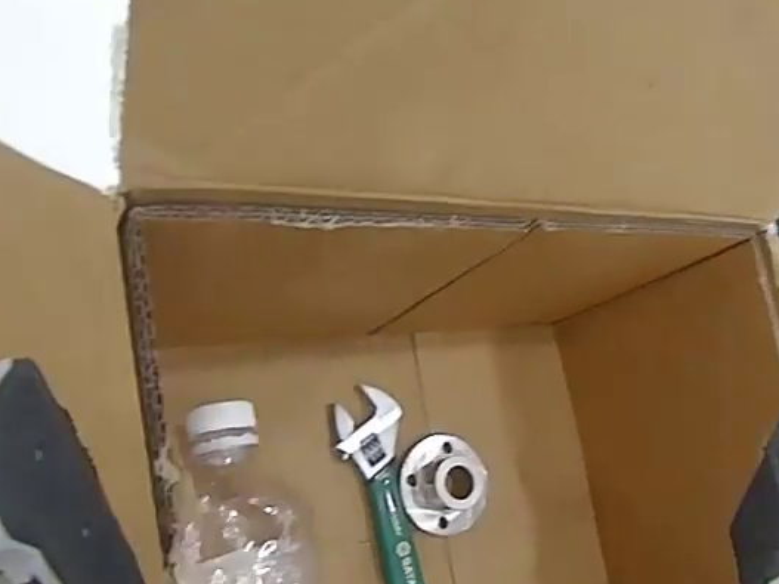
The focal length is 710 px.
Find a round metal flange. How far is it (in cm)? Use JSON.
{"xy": [444, 482], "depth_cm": 38.3}
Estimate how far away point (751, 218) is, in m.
0.32
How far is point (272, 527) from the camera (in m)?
0.30
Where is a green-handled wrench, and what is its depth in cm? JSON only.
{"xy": [396, 543], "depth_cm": 37.1}
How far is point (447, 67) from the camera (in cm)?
21.2
